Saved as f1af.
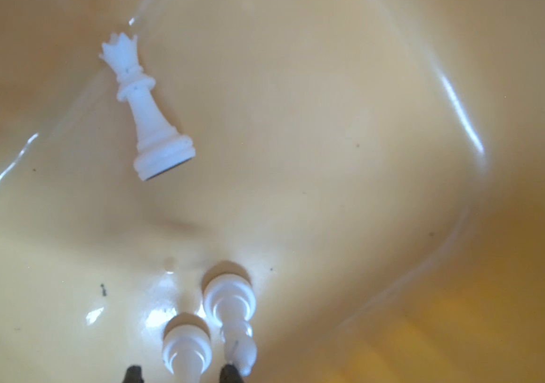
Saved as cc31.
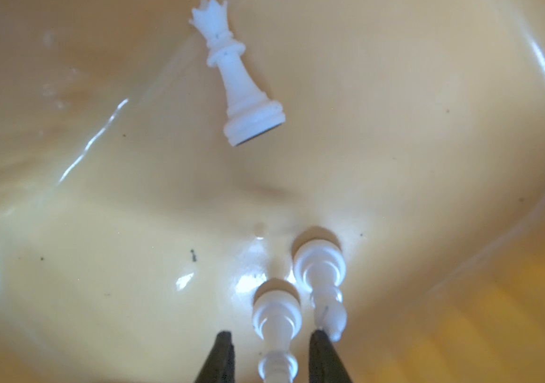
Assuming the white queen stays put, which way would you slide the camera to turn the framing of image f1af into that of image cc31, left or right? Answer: left
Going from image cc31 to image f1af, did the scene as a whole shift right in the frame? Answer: no
